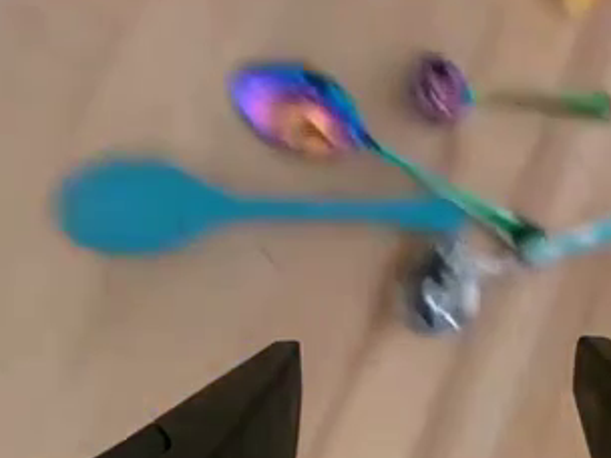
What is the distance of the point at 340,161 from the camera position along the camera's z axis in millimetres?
286

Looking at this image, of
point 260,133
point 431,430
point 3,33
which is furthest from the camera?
point 431,430

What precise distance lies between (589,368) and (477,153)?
22.6 cm

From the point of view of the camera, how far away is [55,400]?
0.25 m

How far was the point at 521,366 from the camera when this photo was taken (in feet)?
1.04

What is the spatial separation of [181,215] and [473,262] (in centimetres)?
13.7

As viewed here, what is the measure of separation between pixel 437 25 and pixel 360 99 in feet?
0.18

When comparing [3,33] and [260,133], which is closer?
[3,33]

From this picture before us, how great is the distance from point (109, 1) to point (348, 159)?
4.43 inches

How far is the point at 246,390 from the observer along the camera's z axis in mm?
85

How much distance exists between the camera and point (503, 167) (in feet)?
1.03

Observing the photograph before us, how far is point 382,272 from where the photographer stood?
293 millimetres

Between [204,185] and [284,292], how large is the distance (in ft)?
0.19

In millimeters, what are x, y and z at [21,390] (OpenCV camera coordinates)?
(-102, 59, 245)

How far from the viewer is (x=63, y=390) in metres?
0.25

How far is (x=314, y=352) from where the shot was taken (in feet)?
0.93

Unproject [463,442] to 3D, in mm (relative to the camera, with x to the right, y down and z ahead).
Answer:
(77, 104, 307)

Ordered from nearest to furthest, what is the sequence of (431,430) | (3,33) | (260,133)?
(3,33) → (260,133) → (431,430)

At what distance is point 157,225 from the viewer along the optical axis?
24.9 cm

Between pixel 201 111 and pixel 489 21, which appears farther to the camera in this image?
pixel 489 21

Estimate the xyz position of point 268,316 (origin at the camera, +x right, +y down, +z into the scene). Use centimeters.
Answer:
(-1.5, 3.7, 27.5)

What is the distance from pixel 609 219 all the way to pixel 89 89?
26.3 cm

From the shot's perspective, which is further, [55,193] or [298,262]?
[298,262]
